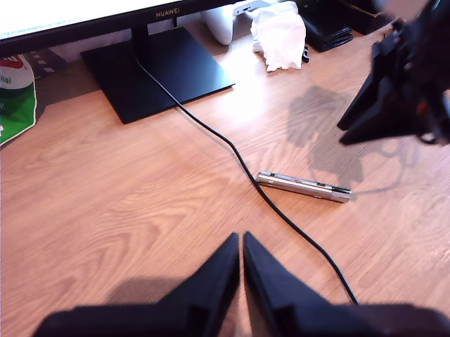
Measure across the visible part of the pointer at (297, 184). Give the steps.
Physical size ≈ 11.1 cm
Edges: (256, 175), (350, 197)
Apparent size = √((350 − 256)² + (197 − 175)²) = 97 px
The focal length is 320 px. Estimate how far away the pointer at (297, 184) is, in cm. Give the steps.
Distance = focal length × physical size ÷ apparent size = 320 × 11.1 ÷ 97 = 36.6 cm
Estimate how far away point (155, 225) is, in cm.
34.4
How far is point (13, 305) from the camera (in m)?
0.28
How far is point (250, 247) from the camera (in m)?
0.12
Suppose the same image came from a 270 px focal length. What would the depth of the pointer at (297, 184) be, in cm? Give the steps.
Distance = focal length × physical size ÷ apparent size = 270 × 11.1 ÷ 97 = 30.9 cm
